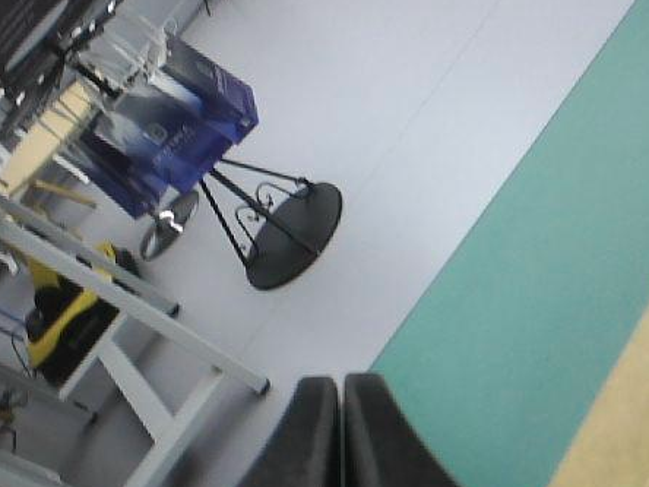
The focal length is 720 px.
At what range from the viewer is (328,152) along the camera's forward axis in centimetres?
295.2

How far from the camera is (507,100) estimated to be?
2292 millimetres

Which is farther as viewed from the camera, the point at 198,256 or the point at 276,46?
the point at 276,46

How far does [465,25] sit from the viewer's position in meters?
2.773

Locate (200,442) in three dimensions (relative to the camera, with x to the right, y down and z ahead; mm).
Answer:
(-397, 640, 2345)

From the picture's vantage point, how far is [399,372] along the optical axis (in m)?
0.712

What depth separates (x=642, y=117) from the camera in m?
0.678

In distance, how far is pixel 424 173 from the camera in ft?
7.807

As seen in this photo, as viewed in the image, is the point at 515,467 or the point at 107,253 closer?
the point at 515,467

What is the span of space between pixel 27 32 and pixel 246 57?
1.595 m

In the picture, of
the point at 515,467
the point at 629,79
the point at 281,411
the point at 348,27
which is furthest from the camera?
the point at 348,27

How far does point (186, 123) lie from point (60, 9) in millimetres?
3227

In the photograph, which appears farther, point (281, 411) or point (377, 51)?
point (377, 51)

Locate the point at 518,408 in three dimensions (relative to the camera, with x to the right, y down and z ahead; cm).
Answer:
(15.7, 13.4, 58.8)

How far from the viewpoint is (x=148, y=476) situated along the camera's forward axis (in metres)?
2.149

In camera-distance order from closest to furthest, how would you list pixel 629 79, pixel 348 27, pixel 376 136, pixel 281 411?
pixel 629 79 < pixel 281 411 < pixel 376 136 < pixel 348 27

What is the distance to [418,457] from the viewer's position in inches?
3.52

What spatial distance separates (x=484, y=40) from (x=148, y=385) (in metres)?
1.704

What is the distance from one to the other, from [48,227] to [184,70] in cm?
94.7

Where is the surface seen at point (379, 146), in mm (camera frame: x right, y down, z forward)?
(205, -361, 2691)

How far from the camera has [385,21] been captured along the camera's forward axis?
332.5cm

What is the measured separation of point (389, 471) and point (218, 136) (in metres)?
2.301

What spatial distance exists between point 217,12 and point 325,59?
2.375m
